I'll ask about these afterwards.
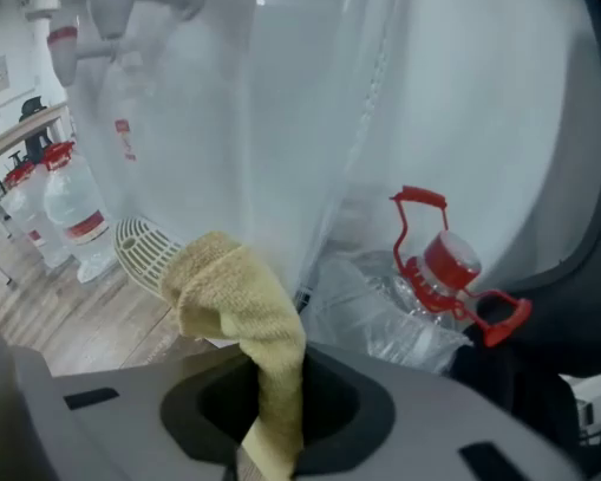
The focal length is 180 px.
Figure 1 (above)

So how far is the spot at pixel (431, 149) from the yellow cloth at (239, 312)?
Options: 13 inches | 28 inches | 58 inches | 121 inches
13 inches
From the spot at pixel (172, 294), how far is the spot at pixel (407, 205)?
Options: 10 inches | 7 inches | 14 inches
14 inches
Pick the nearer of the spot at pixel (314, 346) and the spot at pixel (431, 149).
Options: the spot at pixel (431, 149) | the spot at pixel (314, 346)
the spot at pixel (314, 346)
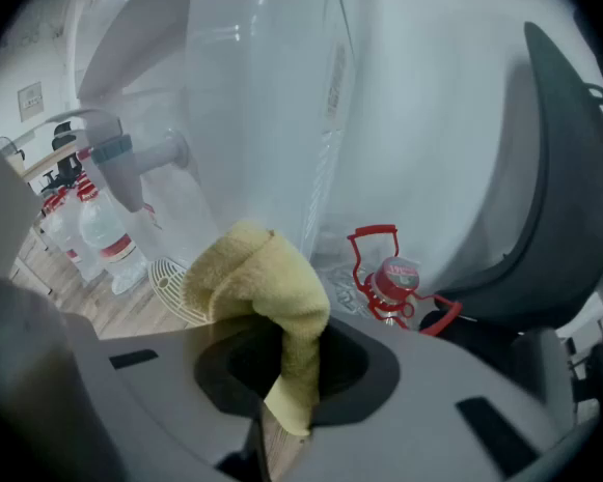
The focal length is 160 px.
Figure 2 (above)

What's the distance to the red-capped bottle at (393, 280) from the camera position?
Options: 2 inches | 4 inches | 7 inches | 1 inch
7 inches
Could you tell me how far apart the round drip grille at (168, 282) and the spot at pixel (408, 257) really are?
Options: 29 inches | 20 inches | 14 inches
20 inches
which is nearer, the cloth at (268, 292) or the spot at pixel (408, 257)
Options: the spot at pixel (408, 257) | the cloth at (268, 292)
the cloth at (268, 292)
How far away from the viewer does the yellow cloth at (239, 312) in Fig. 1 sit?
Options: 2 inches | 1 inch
2 inches
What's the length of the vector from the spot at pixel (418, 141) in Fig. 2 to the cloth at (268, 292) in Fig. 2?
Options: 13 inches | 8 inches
13 inches
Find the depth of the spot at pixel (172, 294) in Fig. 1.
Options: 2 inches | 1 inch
2 inches
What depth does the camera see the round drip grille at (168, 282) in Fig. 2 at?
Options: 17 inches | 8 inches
8 inches
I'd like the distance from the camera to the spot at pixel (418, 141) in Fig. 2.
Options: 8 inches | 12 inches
8 inches
